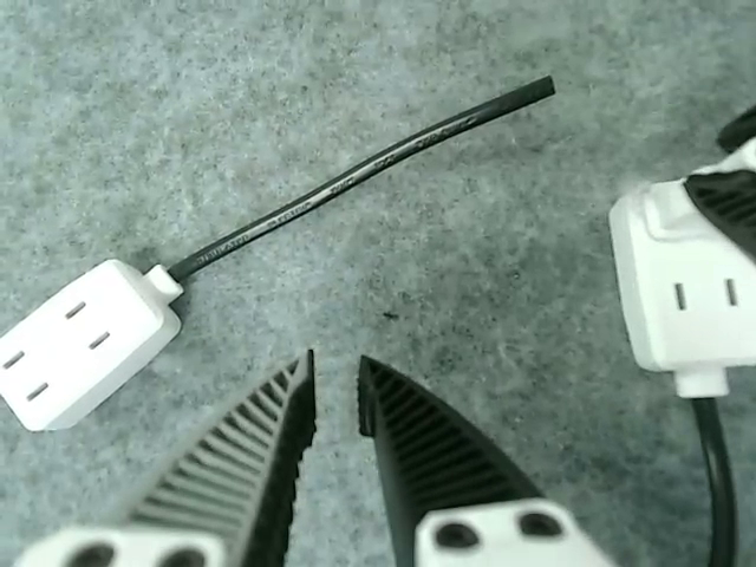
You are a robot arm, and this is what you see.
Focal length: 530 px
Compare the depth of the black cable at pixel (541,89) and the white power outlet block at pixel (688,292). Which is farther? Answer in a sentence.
The black cable is further away.

